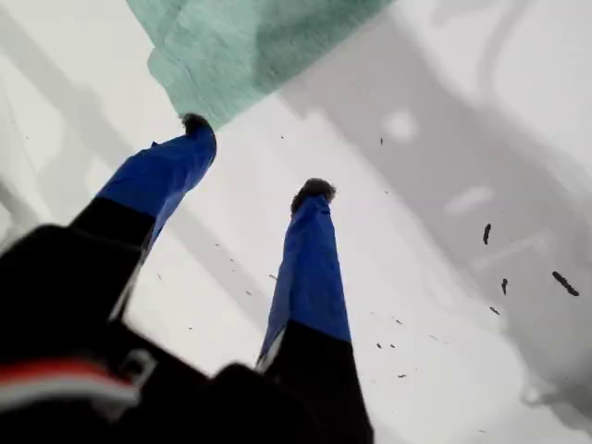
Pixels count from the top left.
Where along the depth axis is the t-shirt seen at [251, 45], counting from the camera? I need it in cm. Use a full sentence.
The range from the camera to the t-shirt seen at [251, 45] is 21.1 cm.
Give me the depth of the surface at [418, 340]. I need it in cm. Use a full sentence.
The surface at [418, 340] appears at a camera distance of 26.8 cm.
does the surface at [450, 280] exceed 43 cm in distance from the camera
nope
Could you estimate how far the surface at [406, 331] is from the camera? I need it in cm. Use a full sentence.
Looking through the camera, the surface at [406, 331] is about 26.8 cm away.
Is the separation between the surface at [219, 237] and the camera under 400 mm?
yep
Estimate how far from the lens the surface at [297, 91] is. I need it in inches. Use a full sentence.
The surface at [297, 91] appears at a camera distance of 8.4 in.
